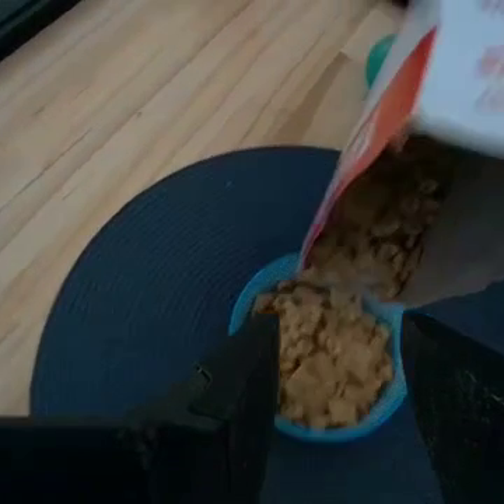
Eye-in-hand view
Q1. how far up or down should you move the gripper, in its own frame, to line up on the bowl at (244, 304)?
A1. down 7.2 centimetres

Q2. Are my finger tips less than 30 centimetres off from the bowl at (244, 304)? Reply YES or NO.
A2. YES

